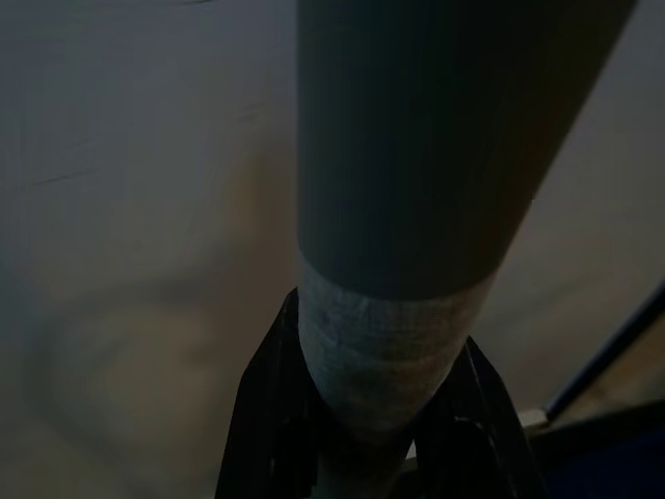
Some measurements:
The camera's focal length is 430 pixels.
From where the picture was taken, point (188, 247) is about 0.195 metres away.
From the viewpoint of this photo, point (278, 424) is 0.062 metres away.
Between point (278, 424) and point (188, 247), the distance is 0.149 metres.
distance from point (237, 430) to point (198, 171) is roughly 0.127 metres
